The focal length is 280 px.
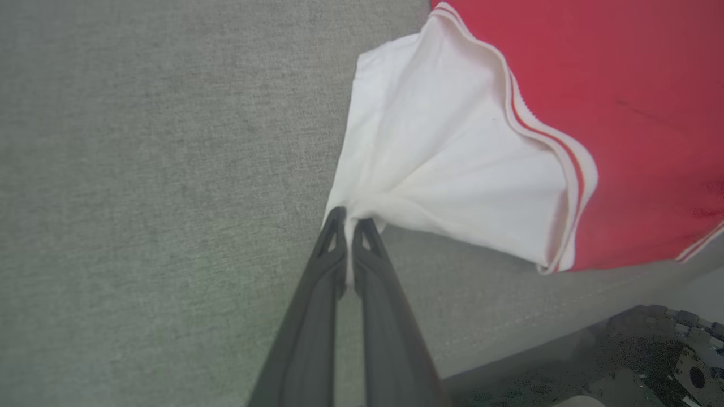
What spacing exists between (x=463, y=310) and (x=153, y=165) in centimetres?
16.3

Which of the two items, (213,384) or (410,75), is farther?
(410,75)

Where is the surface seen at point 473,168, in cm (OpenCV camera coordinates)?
(5.7, -1.3, 14.1)

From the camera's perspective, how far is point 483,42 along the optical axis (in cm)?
16.3

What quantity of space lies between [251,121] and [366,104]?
5.7 cm

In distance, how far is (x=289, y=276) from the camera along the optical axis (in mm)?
119

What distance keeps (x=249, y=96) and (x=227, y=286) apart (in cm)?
9.0

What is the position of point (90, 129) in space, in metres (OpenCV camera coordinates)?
(-0.127, -0.030, 0.124)

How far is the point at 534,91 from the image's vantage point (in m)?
0.170

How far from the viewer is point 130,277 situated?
11.1 cm

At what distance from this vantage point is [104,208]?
11.7 cm

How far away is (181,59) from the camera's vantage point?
0.460 ft

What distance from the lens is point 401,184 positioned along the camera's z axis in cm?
13.1

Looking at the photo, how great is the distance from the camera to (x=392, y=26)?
0.526 feet

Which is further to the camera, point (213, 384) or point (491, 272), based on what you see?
point (491, 272)

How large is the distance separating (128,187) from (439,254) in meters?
0.148

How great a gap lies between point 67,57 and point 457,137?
0.690ft

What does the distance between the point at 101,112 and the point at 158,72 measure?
3.3 centimetres

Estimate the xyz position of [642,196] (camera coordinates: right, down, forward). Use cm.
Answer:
(16.7, 0.2, 15.8)

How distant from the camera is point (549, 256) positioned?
0.142 metres
